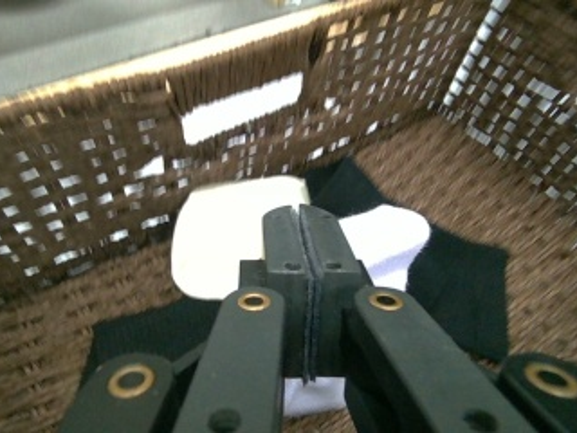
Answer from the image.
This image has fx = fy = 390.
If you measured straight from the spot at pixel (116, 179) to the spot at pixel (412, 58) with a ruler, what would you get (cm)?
20.4 centimetres
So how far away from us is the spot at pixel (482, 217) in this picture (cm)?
28.1 centimetres
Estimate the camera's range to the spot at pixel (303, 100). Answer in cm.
23.4 centimetres
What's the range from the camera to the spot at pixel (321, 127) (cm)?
26.0 centimetres
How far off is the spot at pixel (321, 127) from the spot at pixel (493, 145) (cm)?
14.6 centimetres
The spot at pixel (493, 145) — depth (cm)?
31.4 centimetres
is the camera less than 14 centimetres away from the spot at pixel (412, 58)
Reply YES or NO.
NO
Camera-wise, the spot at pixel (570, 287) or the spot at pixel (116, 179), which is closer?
the spot at pixel (116, 179)
